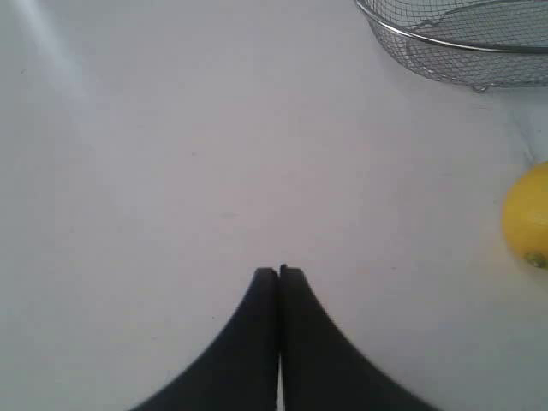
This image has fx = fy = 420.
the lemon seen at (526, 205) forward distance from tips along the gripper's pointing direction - 90mm
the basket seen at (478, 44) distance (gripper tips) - 225mm
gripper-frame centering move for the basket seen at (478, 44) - 126mm to the right; 61mm up
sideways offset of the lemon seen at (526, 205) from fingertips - 122mm to the right
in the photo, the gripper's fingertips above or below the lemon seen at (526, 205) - below
